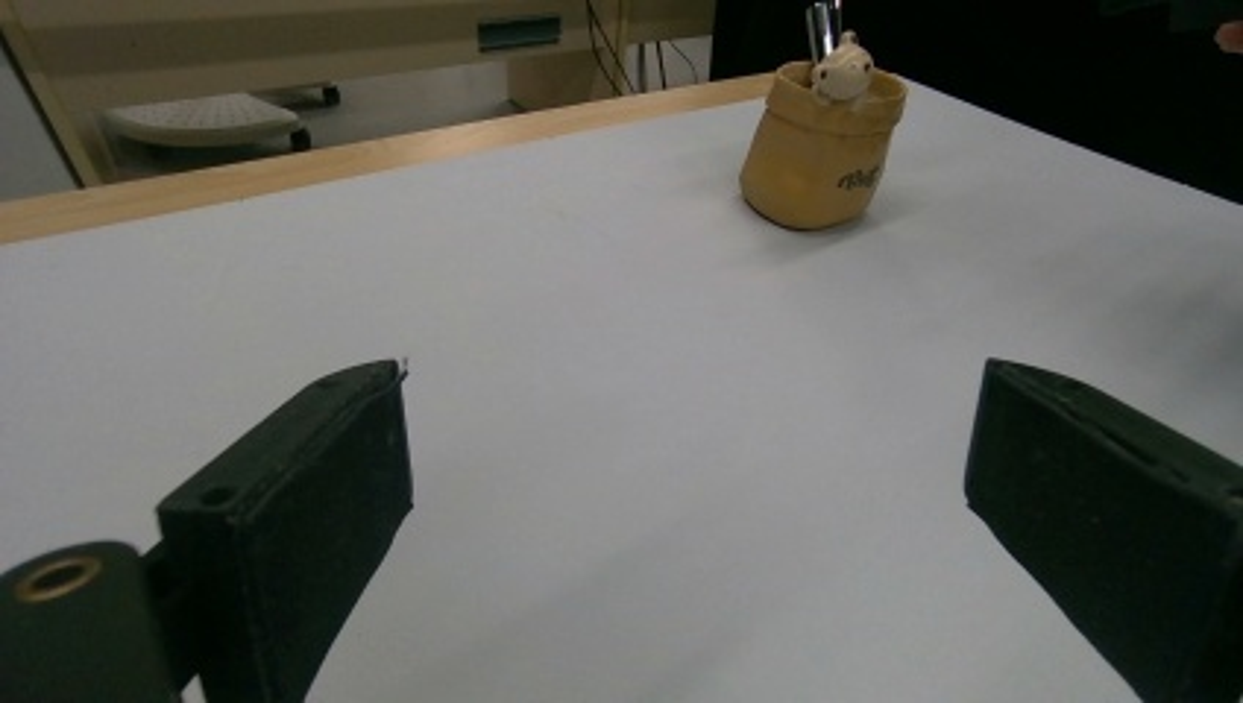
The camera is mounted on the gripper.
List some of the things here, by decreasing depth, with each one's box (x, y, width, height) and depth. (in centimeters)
1. white chair base: [106, 94, 205, 58], 160.0 cm
2. yellow fabric pen holder: [739, 62, 167, 169], 35.2 cm
3. small animal figurine: [812, 32, 62, 71], 31.4 cm

